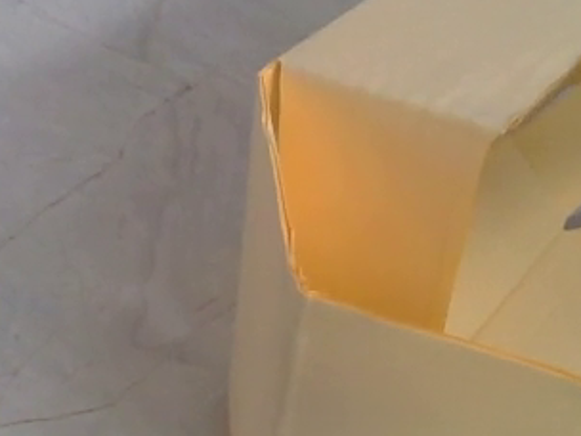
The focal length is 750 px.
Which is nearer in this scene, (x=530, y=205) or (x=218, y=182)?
(x=218, y=182)

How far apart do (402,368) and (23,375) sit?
106 mm

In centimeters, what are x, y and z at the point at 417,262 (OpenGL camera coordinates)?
(2.0, -0.7, -12.4)

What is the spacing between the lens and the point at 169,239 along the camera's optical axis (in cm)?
21.2

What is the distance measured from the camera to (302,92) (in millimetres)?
122

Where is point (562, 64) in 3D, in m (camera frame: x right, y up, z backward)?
(0.040, 0.023, -0.122)

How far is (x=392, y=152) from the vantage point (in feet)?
0.389

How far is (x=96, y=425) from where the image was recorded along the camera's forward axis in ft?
0.583

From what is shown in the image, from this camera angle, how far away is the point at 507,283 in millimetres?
274

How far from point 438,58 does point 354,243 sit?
32 millimetres

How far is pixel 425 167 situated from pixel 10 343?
0.372 ft

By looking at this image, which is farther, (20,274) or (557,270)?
(557,270)

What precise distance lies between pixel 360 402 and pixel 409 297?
0.89 inches

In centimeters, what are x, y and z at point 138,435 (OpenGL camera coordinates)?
(-3.8, -5.4, -18.2)

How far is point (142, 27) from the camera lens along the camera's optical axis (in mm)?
242

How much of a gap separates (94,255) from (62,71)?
0.060 metres

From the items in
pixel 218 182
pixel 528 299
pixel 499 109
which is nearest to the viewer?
pixel 499 109

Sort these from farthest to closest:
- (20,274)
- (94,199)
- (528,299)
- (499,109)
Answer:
(528,299) > (94,199) > (20,274) > (499,109)

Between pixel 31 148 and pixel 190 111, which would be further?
pixel 190 111

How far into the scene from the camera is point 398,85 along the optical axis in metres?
0.118

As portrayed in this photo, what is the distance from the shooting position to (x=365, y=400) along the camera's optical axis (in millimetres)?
113

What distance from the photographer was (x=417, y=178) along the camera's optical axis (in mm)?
118
